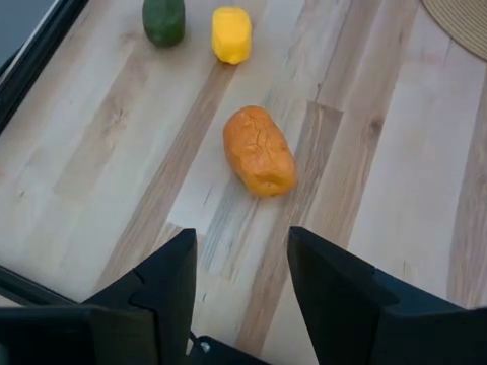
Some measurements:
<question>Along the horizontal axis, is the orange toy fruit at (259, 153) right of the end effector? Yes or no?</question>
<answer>yes</answer>
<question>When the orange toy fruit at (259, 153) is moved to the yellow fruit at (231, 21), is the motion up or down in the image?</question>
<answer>up</answer>
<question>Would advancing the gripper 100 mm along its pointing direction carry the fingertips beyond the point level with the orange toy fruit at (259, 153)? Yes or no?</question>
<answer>no</answer>
